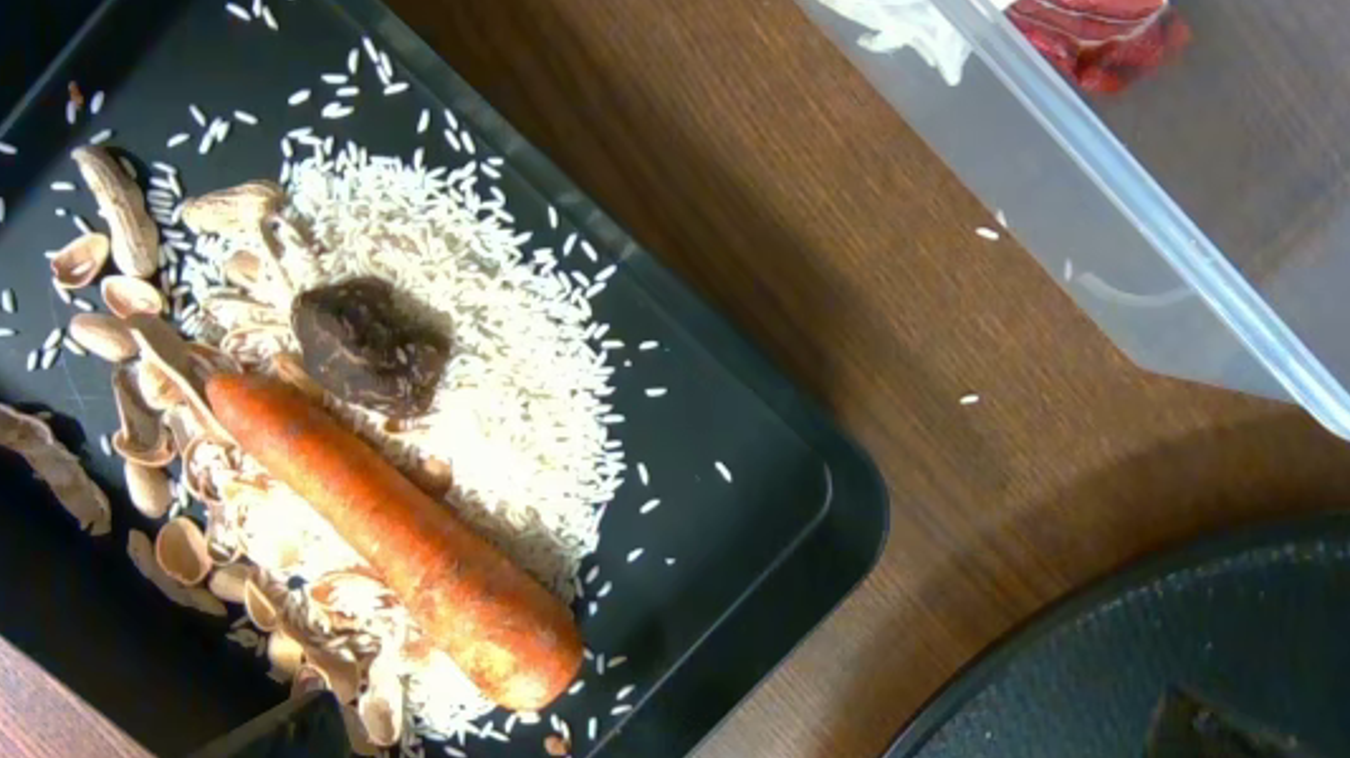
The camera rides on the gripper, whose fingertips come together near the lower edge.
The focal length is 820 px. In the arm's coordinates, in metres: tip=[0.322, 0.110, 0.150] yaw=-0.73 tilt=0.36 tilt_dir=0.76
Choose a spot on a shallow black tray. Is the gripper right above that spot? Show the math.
Shallow black tray: at (779, 466)
Spot straight below the gripper: (738, 504)
Gap right in the image ≈ 0.012 m
Gap up in the image ≈ 0.012 m
Image right, in the arm's axes = (cos(yaw), sin(yaw)) = (cos(-0.73), sin(-0.73)) = (0.745, -0.667)
Image up, in the arm's axes = (-sin(yaw), cos(yaw)) = (0.667, 0.745)
Move = gap right · image right + gap up · image up = 0.012 · (0.745, -0.667) + 0.012 · (0.667, 0.745) = (0.017, 0.001) m
New position = tip + move = (0.322, 0.110) + (0.017, 0.001) = (0.339, 0.111) m
Distance to move = √(0.017² + 0.001²) = 0.017 m
Lined up (within 0.02 m)? 0.017 < 0.02, so yes
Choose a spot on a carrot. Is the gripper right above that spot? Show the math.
Carrot: at (390, 531)
Spot straight below the gripper: (738, 504)
Gap right in the image ≈ -0.096 m
Gap up in the image ≈ -0.004 m
Image right, in the arm's axes = (cos(yaw), sin(yaw)) = (cos(-0.73), sin(-0.73)) = (0.745, -0.667)
Image up, in the arm's axes = (-sin(yaw), cos(yaw)) = (0.667, 0.745)
Move = gap right · image right + gap up · image up = -0.096 · (0.745, -0.667) + (-0.004) · (0.667, 0.745) = (-0.074, 0.061) m
New position = tip + move = (0.322, 0.110) + (-0.074, 0.061) = (0.248, 0.171) m
Distance to move = √((-0.074)² + 0.061²) = 0.096 m
Lined up (within 0.02 m)? 0.096 ≥ 0.02, so no
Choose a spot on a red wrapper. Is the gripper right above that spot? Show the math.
Red wrapper: at (1095, 24)
Spot straight below the gripper: (738, 504)
Gap right in the image ≈ 0.097 m
Gap up in the image ≈ 0.138 m
Image right, in the arm's axes = (cos(yaw), sin(yaw)) = (cos(-0.73), sin(-0.73)) = (0.745, -0.667)
Image up, in the arm's axes = (-sin(yaw), cos(yaw)) = (0.667, 0.745)
Move = gap right · image right + gap up · image up = 0.097 · (0.745, -0.667) + 0.138 · (0.667, 0.745) = (0.164, 0.038) m
New position = tip + move = (0.322, 0.110) + (0.164, 0.038) = (0.486, 0.148) m
Distance to move = √(0.164² + 0.038²) = 0.168 m
Lined up (within 0.02 m)? 0.168 ≥ 0.02, so no
